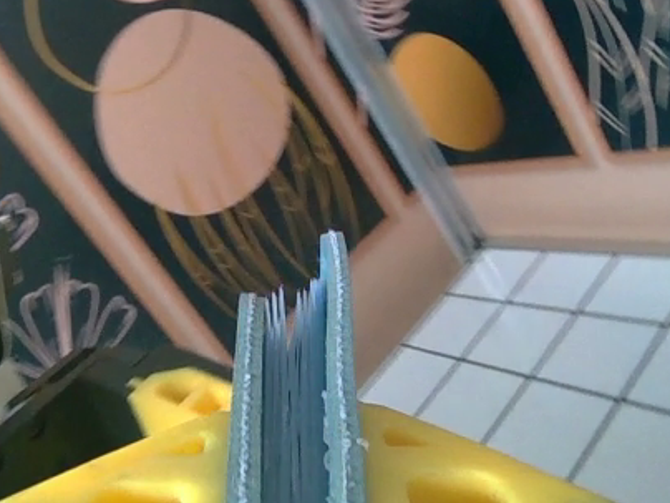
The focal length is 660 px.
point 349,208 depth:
923 millimeters
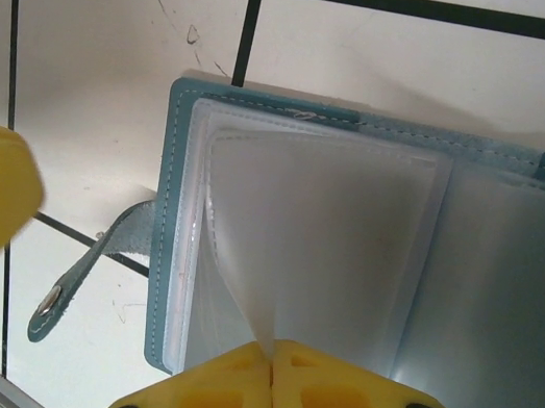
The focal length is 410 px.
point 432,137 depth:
100 millimeters
